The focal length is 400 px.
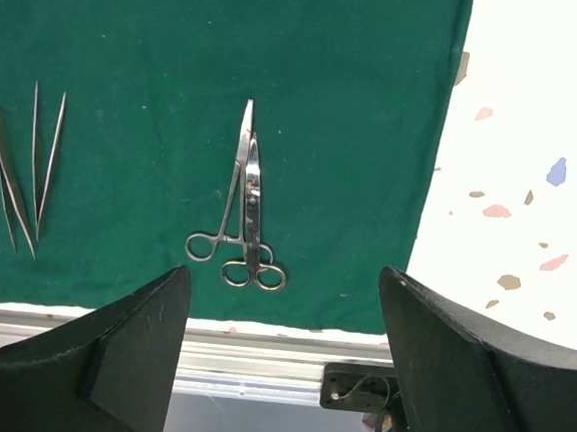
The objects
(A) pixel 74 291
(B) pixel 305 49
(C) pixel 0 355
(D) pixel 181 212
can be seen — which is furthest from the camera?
(A) pixel 74 291

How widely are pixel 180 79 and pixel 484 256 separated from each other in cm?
25.4

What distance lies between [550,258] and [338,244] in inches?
6.46

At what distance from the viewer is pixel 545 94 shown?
0.769 ft

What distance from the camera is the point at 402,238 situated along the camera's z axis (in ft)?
0.970

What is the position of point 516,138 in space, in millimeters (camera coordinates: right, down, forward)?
(145, -49, 251)

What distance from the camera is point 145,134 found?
264 millimetres

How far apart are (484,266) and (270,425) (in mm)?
318

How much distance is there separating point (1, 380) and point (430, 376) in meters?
0.088

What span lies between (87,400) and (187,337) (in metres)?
0.333

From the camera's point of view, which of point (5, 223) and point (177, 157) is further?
point (5, 223)

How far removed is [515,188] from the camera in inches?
10.65

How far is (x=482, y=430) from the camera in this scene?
0.070 meters

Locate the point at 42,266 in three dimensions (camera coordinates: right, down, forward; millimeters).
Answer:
(-212, 43, 336)

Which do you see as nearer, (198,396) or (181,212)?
(181,212)

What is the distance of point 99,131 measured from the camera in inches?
10.44

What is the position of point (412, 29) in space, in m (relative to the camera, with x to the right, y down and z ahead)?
(0.068, -0.103, 0.219)

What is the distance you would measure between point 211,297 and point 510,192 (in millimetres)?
249

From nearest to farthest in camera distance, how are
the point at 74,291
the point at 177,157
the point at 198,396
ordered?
1. the point at 177,157
2. the point at 74,291
3. the point at 198,396

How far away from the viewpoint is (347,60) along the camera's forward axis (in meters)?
0.230

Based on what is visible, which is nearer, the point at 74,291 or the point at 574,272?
the point at 574,272

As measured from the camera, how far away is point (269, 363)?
401 millimetres

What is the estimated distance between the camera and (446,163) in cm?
26.4
